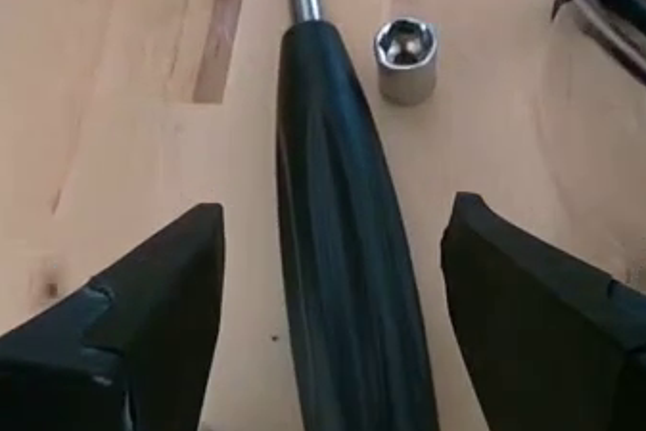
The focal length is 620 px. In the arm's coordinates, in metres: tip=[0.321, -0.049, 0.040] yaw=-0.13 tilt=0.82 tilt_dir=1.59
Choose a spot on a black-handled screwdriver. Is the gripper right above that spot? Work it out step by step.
Black-handled screwdriver: at (351, 286)
Where the gripper would land: (344, 271)
Error right in the image ~ 0.002 m
Error up in the image ~ -0.004 m
Image right, in the arm's axes = (cos(yaw), sin(yaw)) = (cos(-0.13), sin(-0.13)) = (0.992, -0.130)
Image up, in the arm's axes = (-sin(yaw), cos(yaw)) = (0.130, 0.992)
Move = error right * image right + error up * image up = 0.002 * (0.992, -0.130) + (-0.004) * (0.130, 0.992) = (0.001, -0.004) m
Target = tip + move = (0.321, -0.049) + (0.001, -0.004) = (0.322, -0.053) m
Length of the move = sqrt(0.001**2 + (-0.004)**2) = 0.004 m
Lined up (within 0.02 m)? 0.004 < 0.02, so yes
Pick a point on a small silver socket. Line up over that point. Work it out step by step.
Small silver socket: at (407, 39)
Where the gripper would land: (344, 271)
Error right in the image ~ 0.019 m
Error up in the image ~ 0.060 m
Image right, in the arm's axes = (cos(yaw), sin(yaw)) = (cos(-0.13), sin(-0.13)) = (0.992, -0.130)
Image up, in the arm's axes = (-sin(yaw), cos(yaw)) = (0.130, 0.992)
Move = error right * image right + error up * image up = 0.019 * (0.992, -0.130) + 0.060 * (0.130, 0.992) = (0.027, 0.057) m
Target = tip + move = (0.321, -0.049) + (0.027, 0.057) = (0.348, 0.008) m
Length of the move = sqrt(0.027**2 + 0.057**2) = 0.063 m
Lined up to begin with (within 0.02 m)? 0.063 >= 0.02, so no
